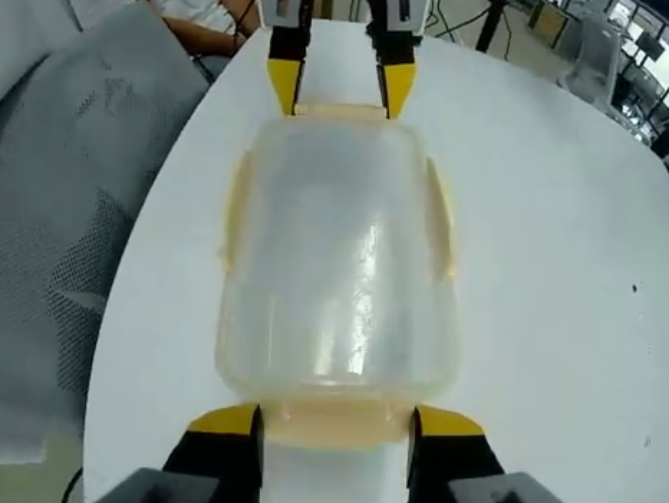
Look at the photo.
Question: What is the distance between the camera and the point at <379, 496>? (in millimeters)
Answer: 157

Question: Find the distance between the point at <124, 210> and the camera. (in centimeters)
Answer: 26.2

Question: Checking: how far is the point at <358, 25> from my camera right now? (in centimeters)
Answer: 46.3

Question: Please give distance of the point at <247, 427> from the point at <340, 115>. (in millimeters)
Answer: 196

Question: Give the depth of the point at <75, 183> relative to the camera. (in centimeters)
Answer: 20.6

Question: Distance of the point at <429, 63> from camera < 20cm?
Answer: no

